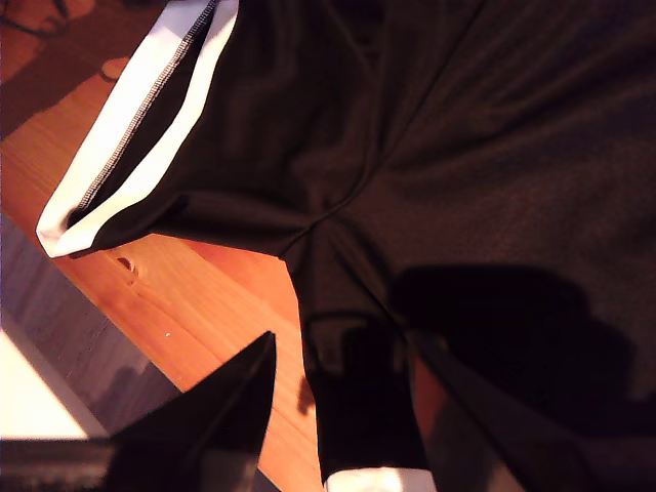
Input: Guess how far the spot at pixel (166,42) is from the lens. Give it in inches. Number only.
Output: 14.8
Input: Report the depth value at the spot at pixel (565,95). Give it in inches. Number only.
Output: 10.2
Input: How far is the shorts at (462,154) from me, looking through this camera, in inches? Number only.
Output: 10.8
